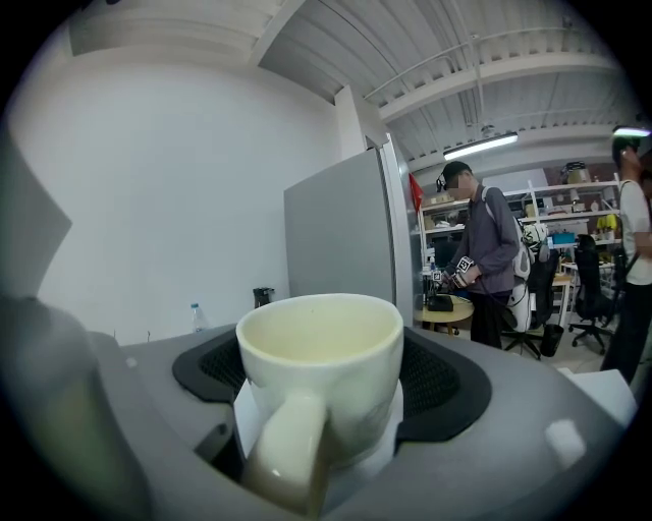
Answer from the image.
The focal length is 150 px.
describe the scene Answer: A wide fisheye view of a workshop or lab with white walls and a corrugated ceiling. A pale mug sits up close on a grey and black surface, with a tall grey panel behind it. On the right, people are standing near cluttered shelves, desks and office chairs.
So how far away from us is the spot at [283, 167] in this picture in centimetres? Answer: Around 83.5 cm.
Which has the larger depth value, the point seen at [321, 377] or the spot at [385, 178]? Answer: The spot at [385, 178].
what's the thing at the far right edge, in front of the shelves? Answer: It's a person standing, partly cut off by the edge of the view.
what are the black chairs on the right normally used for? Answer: sitting at a desk
